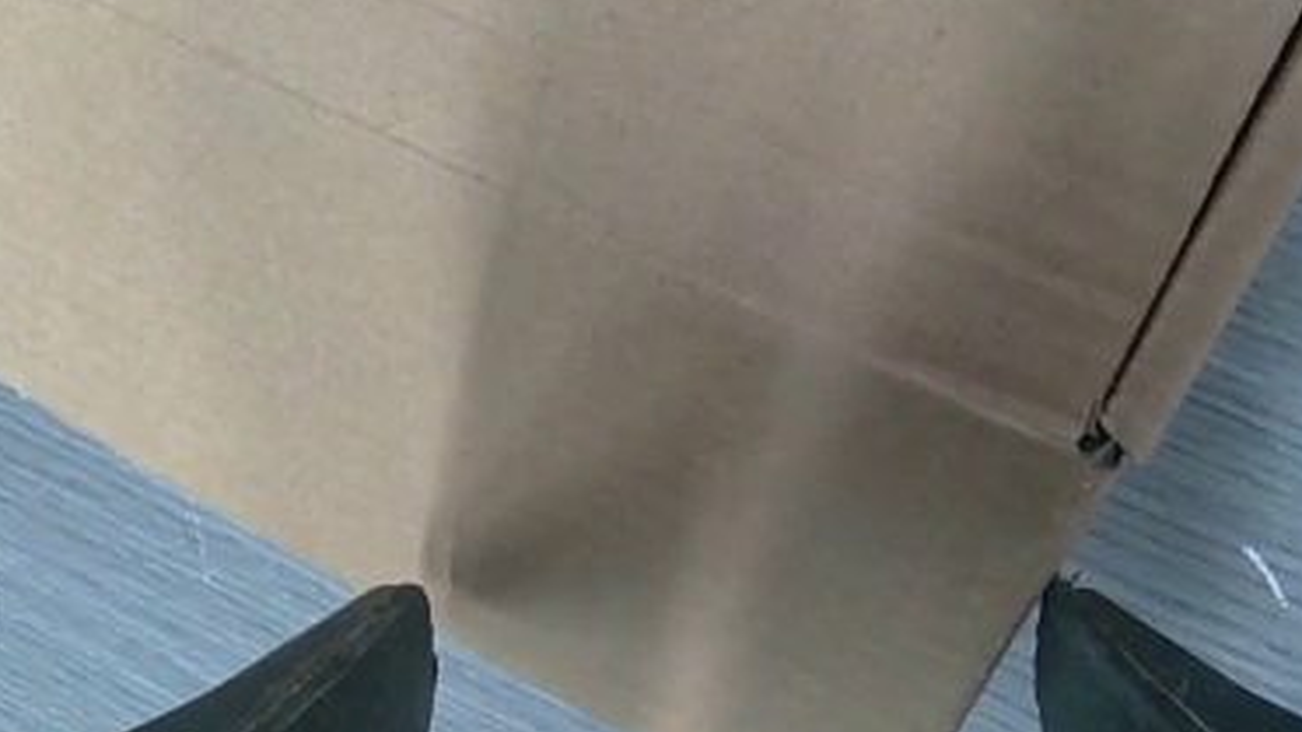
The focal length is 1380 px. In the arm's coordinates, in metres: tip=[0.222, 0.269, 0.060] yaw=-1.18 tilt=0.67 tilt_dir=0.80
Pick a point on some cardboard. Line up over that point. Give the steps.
Cardboard: pixel (614, 103)
Going straight down, the gripper lands at: (720, 608)
Gap right in the image ~ -0.003 m
Gap up in the image ~ 0.053 m
Image right, in the arm's axes = (cos(yaw), sin(yaw)) = (cos(-1.18), sin(-1.18)) = (0.381, -0.925)
Image up, in the arm's axes = (-sin(yaw), cos(yaw)) = (0.925, 0.381)
Move = gap right * image right + gap up * image up = -0.003 * (0.381, -0.925) + 0.053 * (0.925, 0.381) = (0.048, 0.023) m
New position = tip + move = (0.222, 0.269) + (0.048, 0.023) = (0.270, 0.292) m
Distance to move = sqrt(0.048**2 + 0.023**2) = 0.053 m
Already lined up (within 0.02 m)? 0.053 >= 0.02, so no
